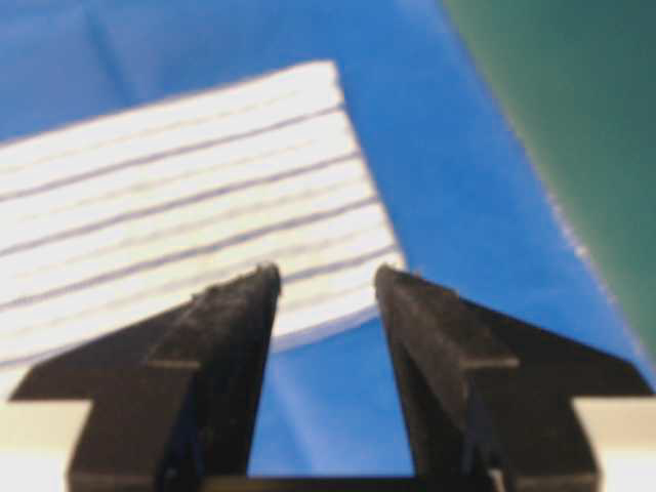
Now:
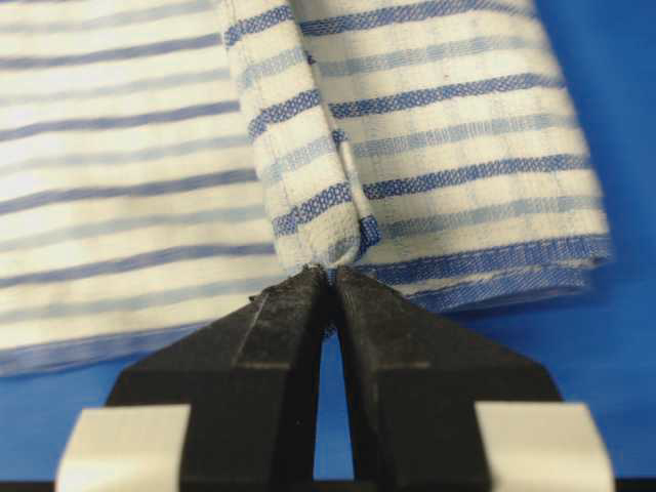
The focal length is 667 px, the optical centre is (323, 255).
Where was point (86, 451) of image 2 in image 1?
on the gripper
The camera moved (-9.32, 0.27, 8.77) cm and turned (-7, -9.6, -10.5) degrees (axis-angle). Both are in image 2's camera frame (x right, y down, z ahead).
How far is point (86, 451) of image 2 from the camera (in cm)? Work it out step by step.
In image 1: it moves with the camera, so can't triangulate
Depth ≈ 7.0 cm
